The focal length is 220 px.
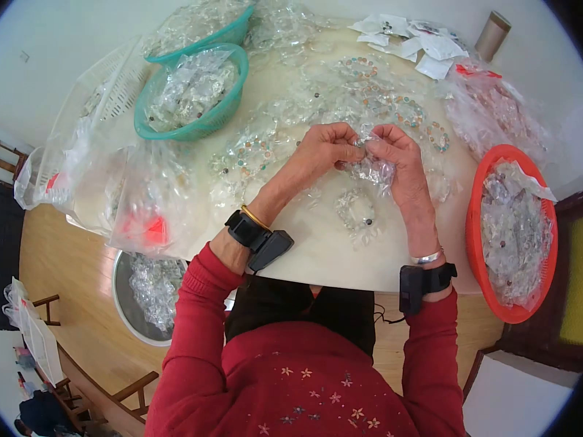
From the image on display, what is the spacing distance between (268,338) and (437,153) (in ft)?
1.490

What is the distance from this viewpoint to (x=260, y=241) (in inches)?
12.23

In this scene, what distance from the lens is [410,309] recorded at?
0.860 feet

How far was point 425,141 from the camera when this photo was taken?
0.337 metres

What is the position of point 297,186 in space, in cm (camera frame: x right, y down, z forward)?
(0.8, -4.1, 28.7)

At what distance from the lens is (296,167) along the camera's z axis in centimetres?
27.5

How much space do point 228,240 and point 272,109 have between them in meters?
0.252

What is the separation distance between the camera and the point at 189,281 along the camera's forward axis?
283 mm

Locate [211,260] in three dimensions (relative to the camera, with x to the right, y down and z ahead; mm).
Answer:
(-107, 57, 284)

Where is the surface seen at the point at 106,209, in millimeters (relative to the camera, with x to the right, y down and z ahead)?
(-401, -18, 363)

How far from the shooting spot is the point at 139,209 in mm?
357

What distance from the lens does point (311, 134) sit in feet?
0.901

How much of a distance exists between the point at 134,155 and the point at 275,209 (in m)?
0.268

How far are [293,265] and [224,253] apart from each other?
0.108 m

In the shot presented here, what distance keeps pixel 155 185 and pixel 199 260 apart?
0.612 ft

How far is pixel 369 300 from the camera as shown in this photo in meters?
0.544

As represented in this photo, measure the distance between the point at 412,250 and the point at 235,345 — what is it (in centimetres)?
34.4

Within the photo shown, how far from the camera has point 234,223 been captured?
0.290 metres
